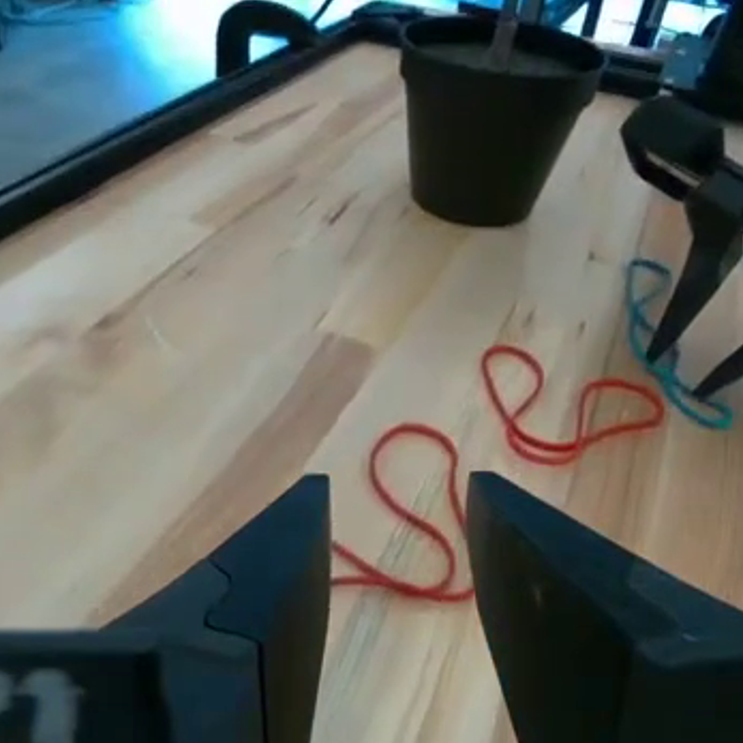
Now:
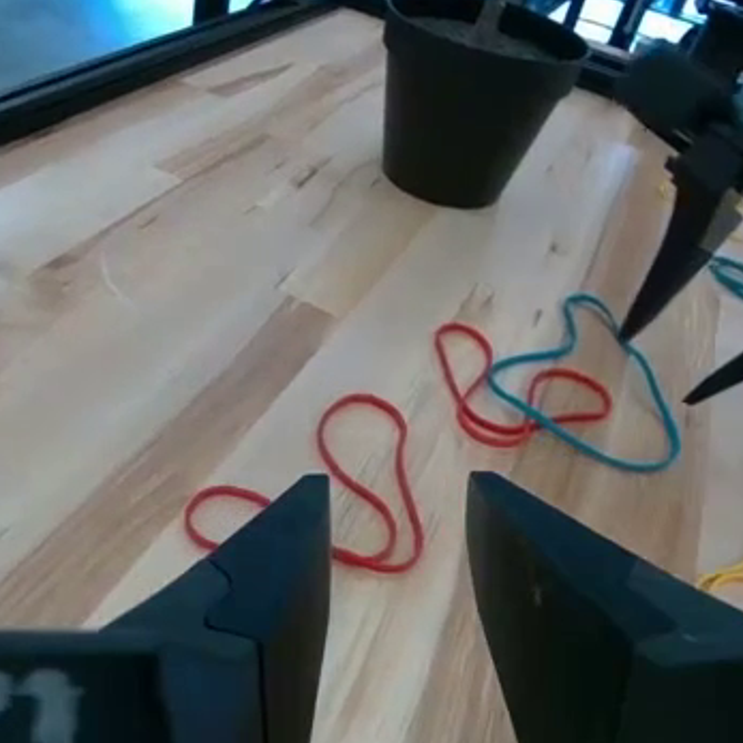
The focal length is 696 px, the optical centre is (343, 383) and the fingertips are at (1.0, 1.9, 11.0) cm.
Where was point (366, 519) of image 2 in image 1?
[424, 549]
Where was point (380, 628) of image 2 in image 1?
[447, 658]
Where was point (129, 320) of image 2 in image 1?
[177, 371]
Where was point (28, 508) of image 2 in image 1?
[95, 565]
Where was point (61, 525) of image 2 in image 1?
[126, 579]
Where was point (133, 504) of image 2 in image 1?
[195, 551]
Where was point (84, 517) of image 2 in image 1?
[148, 568]
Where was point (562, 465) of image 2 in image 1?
[619, 478]
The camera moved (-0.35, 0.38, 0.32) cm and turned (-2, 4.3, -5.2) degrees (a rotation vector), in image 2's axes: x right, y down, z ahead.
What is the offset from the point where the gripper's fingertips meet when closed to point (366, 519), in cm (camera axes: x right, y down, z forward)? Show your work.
Match in image 1: (424, 549)
Lens distortion: small
With the camera's turn undone = (424, 549) rotated by (2, -4.3, 5.2) degrees = (357, 527)
Shift in x = 357 − 366 = -9 px, too small to triangulate
Depth ≈ 25.2 cm
Right of the camera = (x − centre x) × depth / focal length = (366 − 343) × 25.2 / 696 = 0.8 cm
Down from the camera = (y − centre y) × depth / focal length = (519 − 383) × 25.2 / 696 = 4.9 cm
Offset = (right, down, depth) − fingertips = (0.8, 4.9, 25.2) − (1.0, 1.9, 11.0) = (-0.2, 3.0, 14.2) cm
If I closed now, would that point be between the fingertips? no
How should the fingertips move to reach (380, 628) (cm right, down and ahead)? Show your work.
Match in image 1: (447, 658)
Lens distortion: small
With the camera's turn undone = (447, 658) rotated by (2, -4.3, 5.2) degrees = (369, 634)
Shift in x = 369 − 380 = -11 px
Pixels from centre = 369 − 343 = 26 px
Depth = (focal length × move right − pixels from centre × move ahead) / shift = (696 × (-0.35) − 26 × 0.32) / (-11) = (-243.6 − 8.32) / (-11) = -251.92 / (-11) = 22.9 cm
Right of the camera = (x − centre x) × depth / focal length = (380 − 343) × 22.9 / 696 = 1.2 cm
Down from the camera = (y − centre y) × depth / focal length = (628 − 383) × 22.9 / 696 = 8.1 cm
Offset = (right, down, depth) − fingertips = (1.2, 8.1, 22.9) − (1.0, 1.9, 11.0) = (0.2, 6.2, 11.9) cm
If I closed now, would that point be between the fingertips? no
